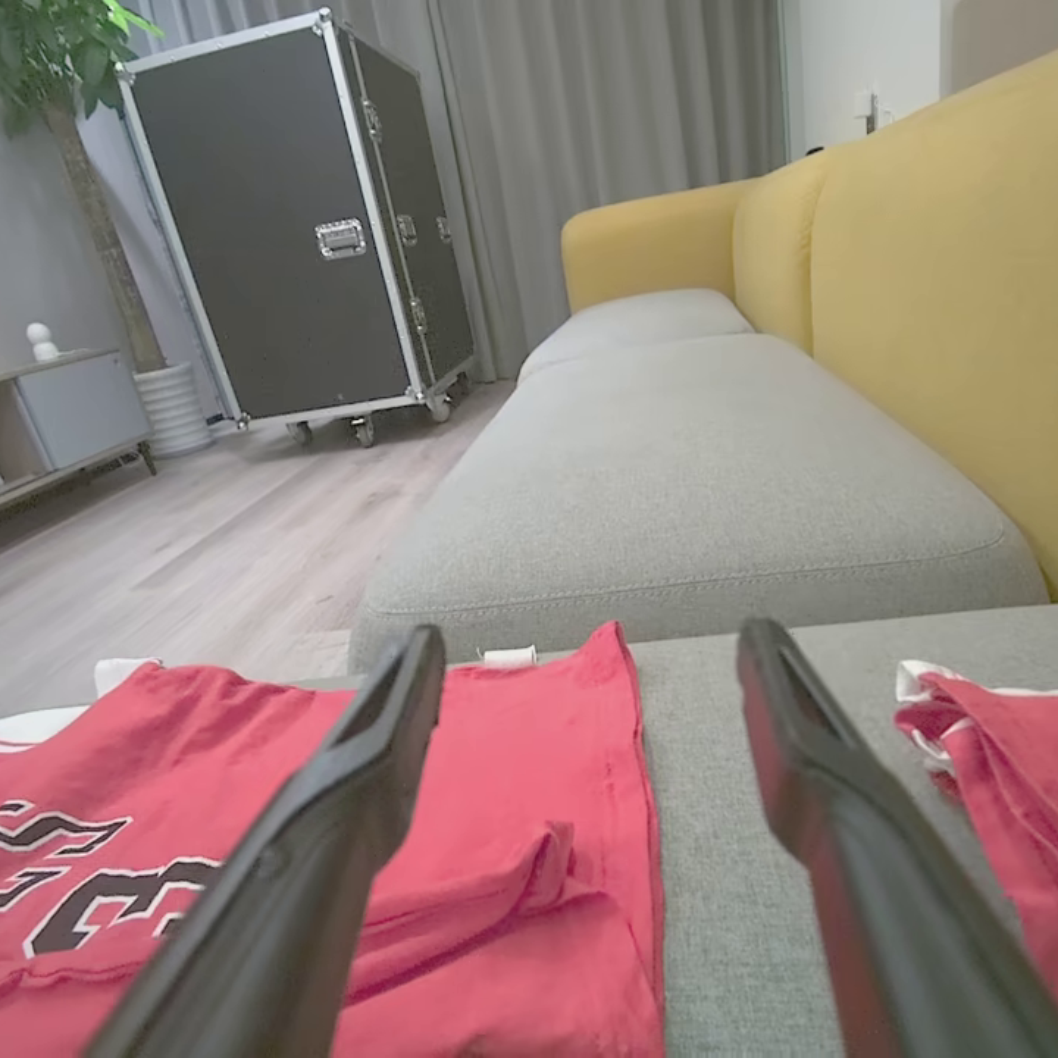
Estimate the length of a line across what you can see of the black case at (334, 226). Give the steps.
Physical size ≈ 105.3 cm
Edge pixels: (176, 268), (442, 199)
Apparent size = √((442 − 176)² + (268 − 199)²) = 275 px
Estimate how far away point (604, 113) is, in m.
3.094
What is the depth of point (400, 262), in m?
2.473
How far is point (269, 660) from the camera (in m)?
1.272
